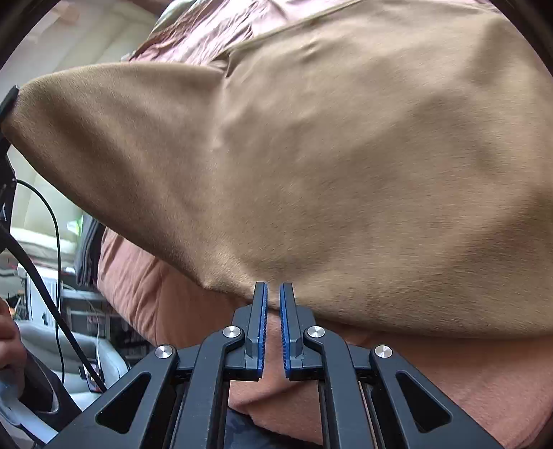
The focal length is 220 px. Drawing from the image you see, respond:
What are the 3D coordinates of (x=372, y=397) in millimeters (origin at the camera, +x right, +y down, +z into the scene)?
(30, 53, 50)

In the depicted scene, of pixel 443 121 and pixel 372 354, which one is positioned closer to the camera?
pixel 372 354

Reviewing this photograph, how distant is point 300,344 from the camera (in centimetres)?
6.9

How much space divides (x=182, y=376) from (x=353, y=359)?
0.056m

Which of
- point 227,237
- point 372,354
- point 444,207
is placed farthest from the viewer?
point 227,237

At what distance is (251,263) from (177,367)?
0.103 m

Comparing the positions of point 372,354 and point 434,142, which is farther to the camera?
point 434,142

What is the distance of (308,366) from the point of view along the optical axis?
61mm

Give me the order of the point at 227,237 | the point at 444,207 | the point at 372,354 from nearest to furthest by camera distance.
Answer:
the point at 372,354
the point at 444,207
the point at 227,237

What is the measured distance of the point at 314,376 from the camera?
0.061 metres

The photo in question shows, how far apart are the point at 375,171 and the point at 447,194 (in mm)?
46

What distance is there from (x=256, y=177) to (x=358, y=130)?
85mm

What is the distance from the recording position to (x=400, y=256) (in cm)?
10.7

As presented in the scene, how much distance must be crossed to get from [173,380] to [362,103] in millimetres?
184

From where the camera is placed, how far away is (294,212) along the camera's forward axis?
0.153 m

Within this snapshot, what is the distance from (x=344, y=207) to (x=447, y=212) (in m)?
0.063

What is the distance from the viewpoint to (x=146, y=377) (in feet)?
0.160

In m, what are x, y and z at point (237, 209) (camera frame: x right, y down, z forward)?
(-0.030, -0.012, 0.176)

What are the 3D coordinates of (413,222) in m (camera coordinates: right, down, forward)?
(0.073, -0.001, 0.107)

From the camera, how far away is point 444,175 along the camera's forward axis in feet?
0.329

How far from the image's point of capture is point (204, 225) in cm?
17.4

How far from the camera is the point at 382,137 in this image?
0.124 meters

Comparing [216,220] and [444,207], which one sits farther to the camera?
[216,220]
